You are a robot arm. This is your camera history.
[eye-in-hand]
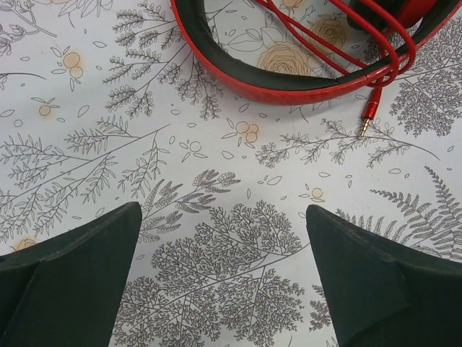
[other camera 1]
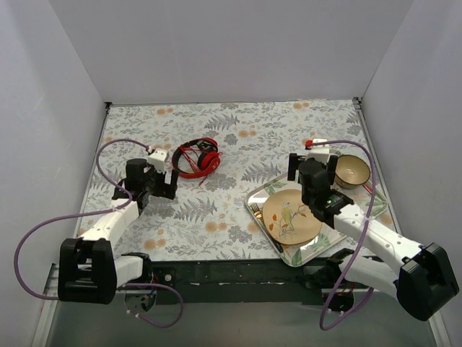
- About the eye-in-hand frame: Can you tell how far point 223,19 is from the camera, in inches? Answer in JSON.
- {"result_in": 8.2}
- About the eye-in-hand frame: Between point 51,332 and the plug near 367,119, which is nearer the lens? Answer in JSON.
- {"result": "point 51,332"}
